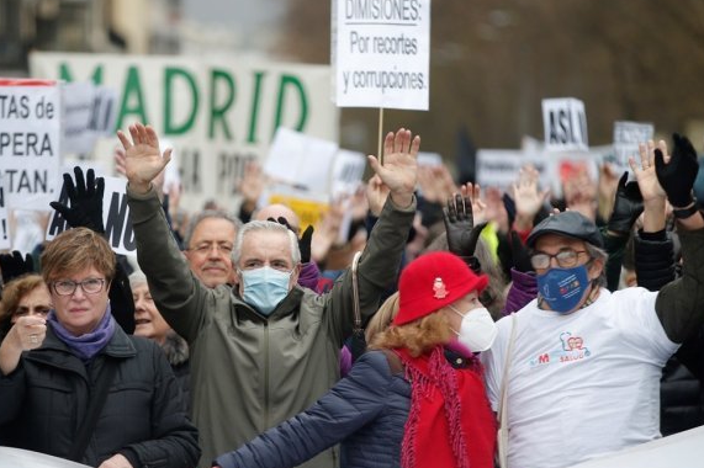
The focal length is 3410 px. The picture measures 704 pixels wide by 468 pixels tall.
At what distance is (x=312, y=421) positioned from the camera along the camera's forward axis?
1086 centimetres

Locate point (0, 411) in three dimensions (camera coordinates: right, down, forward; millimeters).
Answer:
(-1107, 561, 10735)

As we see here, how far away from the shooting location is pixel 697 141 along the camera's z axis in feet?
253

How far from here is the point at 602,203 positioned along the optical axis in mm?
23755

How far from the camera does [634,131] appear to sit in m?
24.7

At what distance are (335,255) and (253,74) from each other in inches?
408

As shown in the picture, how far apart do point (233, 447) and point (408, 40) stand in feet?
16.1

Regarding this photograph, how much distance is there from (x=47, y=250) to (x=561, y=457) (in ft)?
6.07

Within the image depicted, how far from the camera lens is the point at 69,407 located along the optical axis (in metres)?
11.1

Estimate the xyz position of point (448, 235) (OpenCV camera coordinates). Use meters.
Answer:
(0.37, 0.01, 13.19)

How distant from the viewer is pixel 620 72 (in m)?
72.4

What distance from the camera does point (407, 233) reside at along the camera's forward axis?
12.2 metres

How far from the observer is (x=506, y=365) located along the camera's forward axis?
11.5 m

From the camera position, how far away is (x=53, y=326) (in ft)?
37.0

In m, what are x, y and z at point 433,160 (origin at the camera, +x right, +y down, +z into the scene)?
(0.74, -0.66, 30.80)

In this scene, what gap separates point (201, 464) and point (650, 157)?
1.96 m

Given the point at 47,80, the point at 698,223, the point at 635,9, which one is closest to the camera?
the point at 698,223

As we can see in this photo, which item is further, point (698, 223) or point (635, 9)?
point (635, 9)

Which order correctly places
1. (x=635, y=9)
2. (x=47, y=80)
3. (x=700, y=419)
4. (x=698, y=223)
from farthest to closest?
(x=635, y=9) > (x=47, y=80) > (x=700, y=419) > (x=698, y=223)

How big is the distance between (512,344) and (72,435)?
155cm

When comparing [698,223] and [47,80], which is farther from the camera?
[47,80]

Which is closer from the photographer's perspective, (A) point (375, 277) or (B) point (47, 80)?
(A) point (375, 277)

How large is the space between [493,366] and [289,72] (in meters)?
17.5
